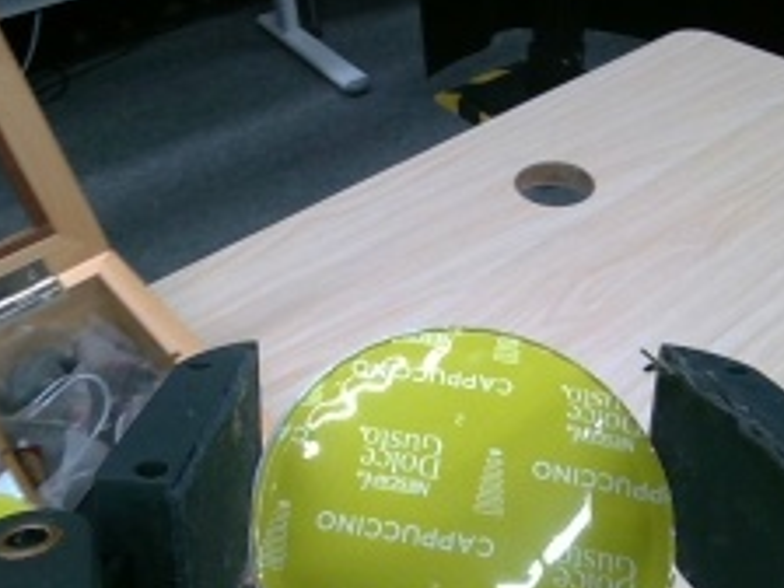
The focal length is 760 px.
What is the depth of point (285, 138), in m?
1.745
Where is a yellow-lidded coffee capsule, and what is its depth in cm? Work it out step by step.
Position in the image: (467, 519)
Edges: (257, 537), (673, 537)
Span in pixels = 673 - 257 = 416 px
True span ≈ 4.9 cm
Depth = focal length · true span / span in pixels = 760 · 4.9 / 416 = 9.0 cm
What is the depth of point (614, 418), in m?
0.092
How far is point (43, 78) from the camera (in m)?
2.029
